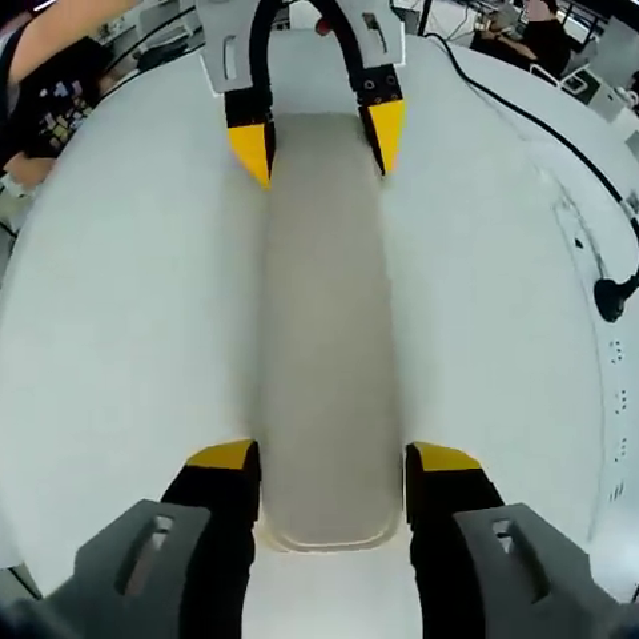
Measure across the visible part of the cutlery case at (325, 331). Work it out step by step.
Real size ~ 5.0 cm
Edge pixels: (261, 335), (391, 327)
Size in pixels = sqrt((391 - 261)**2 + (335 - 327)**2) = 130 px
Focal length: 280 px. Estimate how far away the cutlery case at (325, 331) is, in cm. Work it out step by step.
Distance from the camera = focal length * real size / size in pixels = 280 * 5.0 / 130 = 10.8 cm
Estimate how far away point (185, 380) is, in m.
0.126
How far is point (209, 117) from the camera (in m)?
0.187
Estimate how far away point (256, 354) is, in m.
0.132
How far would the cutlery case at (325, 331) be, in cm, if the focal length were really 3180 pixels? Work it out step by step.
Distance from the camera = focal length * real size / size in pixels = 3180 * 5.0 / 130 = 122.3 cm
